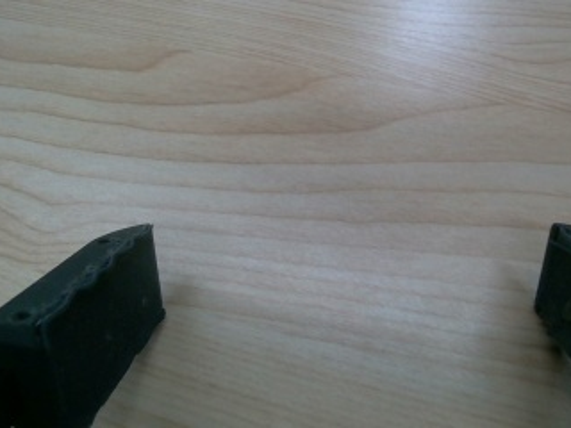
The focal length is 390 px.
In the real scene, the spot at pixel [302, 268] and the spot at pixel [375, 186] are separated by 3.2 cm, point to point.
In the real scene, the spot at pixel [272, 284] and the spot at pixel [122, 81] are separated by 9.0 cm, point to point.
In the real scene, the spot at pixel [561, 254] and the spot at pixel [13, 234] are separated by 13.6 cm, point to point.
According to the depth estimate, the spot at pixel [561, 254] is 7.3 cm from the camera.
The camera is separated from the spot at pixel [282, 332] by 9.5 cm.
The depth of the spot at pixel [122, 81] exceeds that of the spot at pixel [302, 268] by 3.4 cm.
